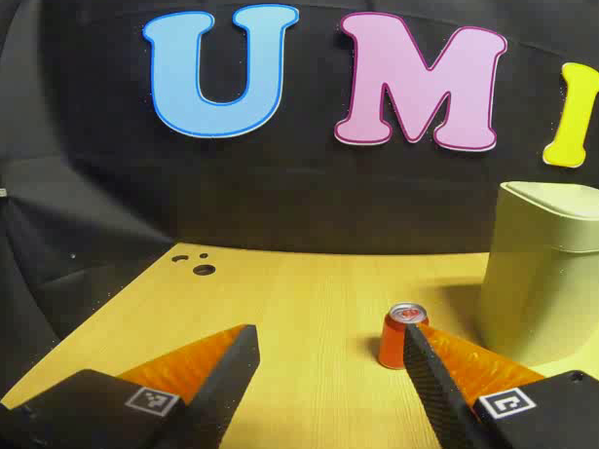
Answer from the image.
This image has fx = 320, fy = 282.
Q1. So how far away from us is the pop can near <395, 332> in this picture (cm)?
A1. about 37.5 centimeters

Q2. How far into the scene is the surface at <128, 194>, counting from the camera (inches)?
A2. about 28.0 inches

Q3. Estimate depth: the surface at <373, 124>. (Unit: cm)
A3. about 57.3 centimeters

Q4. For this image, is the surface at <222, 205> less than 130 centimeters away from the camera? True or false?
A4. true

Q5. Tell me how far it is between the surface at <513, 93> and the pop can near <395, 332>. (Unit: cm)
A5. about 56.2 centimeters

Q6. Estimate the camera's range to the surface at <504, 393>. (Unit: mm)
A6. about 72 millimeters

